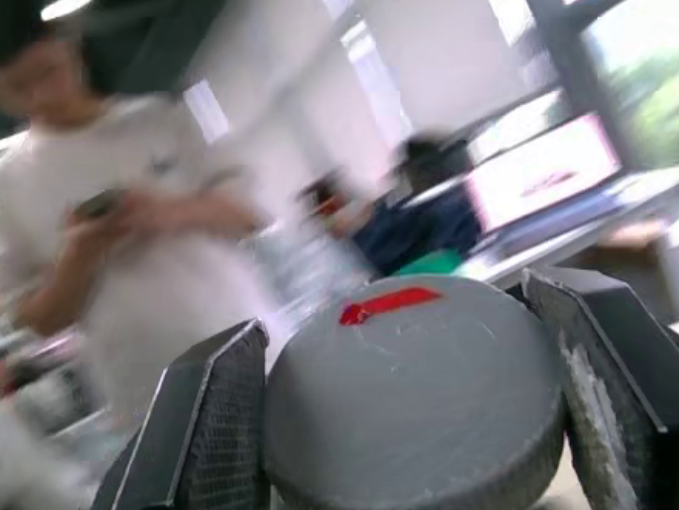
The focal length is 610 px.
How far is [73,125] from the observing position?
107.9cm

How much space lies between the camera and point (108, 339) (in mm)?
1027

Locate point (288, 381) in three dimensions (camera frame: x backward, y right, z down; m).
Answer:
(-0.098, -0.008, 0.021)

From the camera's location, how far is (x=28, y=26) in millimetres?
1008

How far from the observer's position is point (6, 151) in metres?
1.064

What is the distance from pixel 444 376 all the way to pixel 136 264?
3.337 ft

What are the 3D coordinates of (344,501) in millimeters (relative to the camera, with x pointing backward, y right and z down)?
(-79, 1, 33)

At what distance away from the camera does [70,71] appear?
106.5cm

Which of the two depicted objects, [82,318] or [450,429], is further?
[82,318]

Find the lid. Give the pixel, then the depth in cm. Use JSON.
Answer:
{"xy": [411, 416], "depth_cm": 8.7}

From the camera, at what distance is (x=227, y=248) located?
45.25 inches

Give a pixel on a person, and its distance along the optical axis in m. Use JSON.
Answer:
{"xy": [107, 213], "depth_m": 0.981}

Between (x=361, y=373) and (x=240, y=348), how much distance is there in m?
0.019

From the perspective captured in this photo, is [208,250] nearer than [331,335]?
No

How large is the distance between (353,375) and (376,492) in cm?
2.1

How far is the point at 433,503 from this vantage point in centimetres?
7.6

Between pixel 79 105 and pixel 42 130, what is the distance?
7.7 cm

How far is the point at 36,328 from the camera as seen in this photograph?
3.300ft

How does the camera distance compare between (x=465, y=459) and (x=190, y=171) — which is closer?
(x=465, y=459)
